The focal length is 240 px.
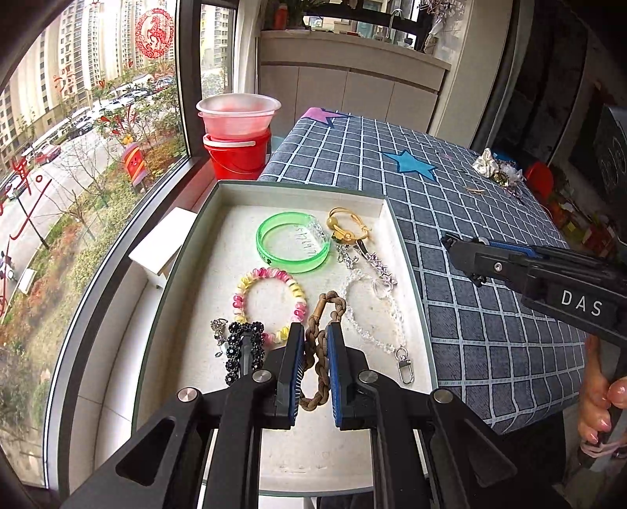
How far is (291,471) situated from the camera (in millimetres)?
123

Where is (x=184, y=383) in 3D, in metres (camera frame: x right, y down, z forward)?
(-0.102, 0.089, 0.152)

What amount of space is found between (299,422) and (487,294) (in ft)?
0.840

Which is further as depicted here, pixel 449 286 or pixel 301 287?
pixel 449 286

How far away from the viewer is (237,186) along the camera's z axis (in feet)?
0.872

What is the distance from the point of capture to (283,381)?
0.246ft

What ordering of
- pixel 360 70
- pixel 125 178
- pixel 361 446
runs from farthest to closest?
pixel 360 70 > pixel 125 178 > pixel 361 446

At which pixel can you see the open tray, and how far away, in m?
[408, 270], 0.210 m

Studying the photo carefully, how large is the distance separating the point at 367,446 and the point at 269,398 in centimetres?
12.2

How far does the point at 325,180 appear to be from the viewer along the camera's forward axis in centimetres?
34.3

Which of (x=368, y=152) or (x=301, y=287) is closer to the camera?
(x=301, y=287)

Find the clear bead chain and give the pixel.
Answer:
(372, 313)

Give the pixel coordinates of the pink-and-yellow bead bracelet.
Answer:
[269,304]

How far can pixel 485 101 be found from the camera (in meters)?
0.905

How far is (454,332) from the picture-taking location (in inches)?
8.25

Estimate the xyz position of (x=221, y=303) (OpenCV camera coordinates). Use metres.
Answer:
(-0.083, 0.031, 0.199)

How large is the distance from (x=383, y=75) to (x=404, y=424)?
1565 mm

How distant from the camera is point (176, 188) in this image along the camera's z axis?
91.8 centimetres

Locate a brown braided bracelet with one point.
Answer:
(319, 345)

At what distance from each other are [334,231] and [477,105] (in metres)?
1.479

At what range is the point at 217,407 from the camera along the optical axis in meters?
0.066
